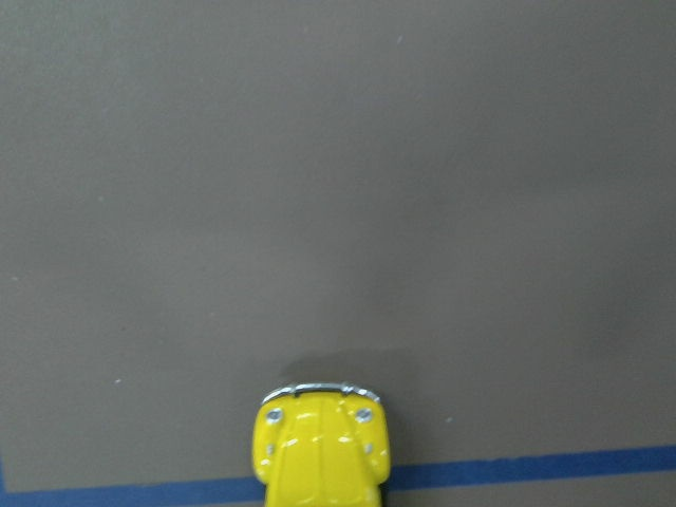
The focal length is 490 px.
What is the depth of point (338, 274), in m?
0.188
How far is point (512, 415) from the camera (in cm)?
18.9
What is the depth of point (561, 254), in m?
0.185
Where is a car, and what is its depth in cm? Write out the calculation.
Position in the image: (320, 453)
Edges: (252, 444), (388, 444)
Size in pixels = 388 − 252 = 136 px
Actual size ≈ 4.7 cm
Depth = focal length × actual size ÷ size in pixels = 490 × 4.7 ÷ 136 = 16.9 cm
